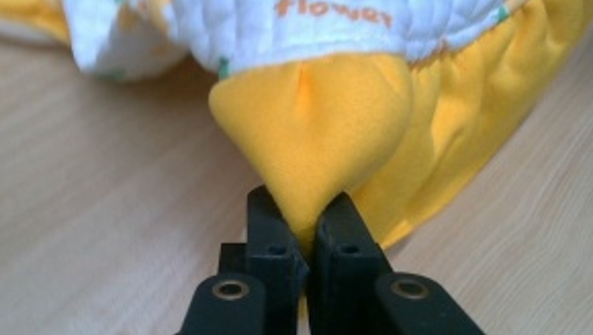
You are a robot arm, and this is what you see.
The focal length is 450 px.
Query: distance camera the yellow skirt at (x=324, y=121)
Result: 9.9cm
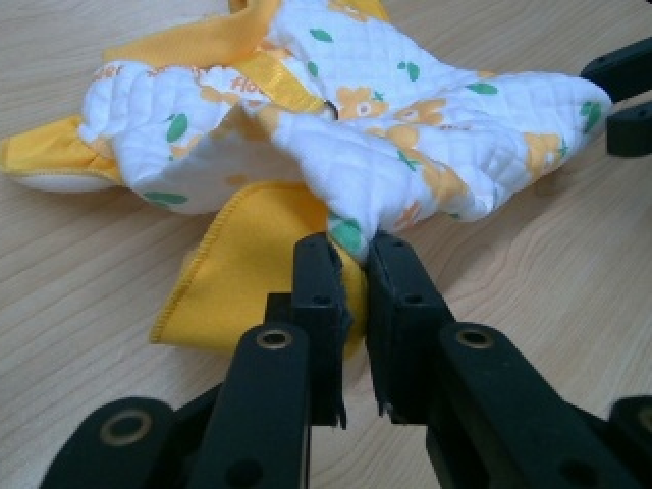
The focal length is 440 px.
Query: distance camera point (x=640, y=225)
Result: 25.0cm
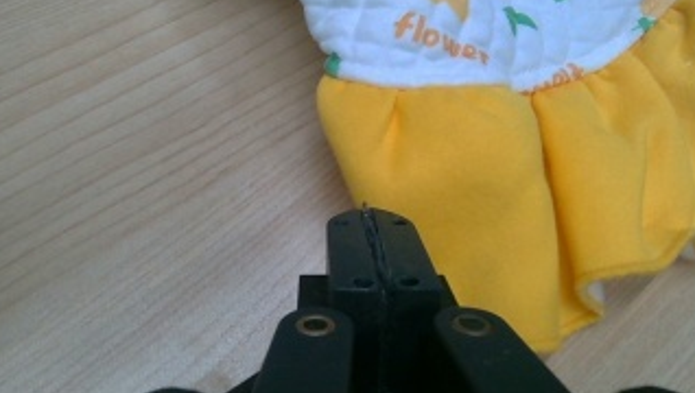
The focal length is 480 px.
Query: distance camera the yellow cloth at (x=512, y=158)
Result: 10.8cm
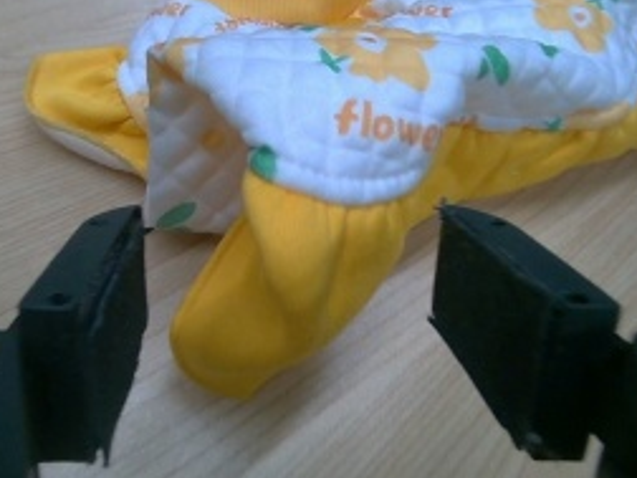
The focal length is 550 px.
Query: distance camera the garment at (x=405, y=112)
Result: 12.7cm
